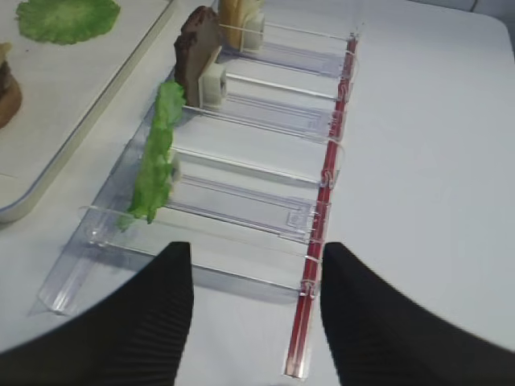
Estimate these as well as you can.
In the photo, the lettuce at 158,161 is found to the left of the gripper.
Along the gripper's pointing direction, the lettuce at 158,161 lies ahead of the fingertips by 12.9 cm.
The Euclidean distance from the gripper fingertips to the red strip at 327,193 is 23.8 cm.
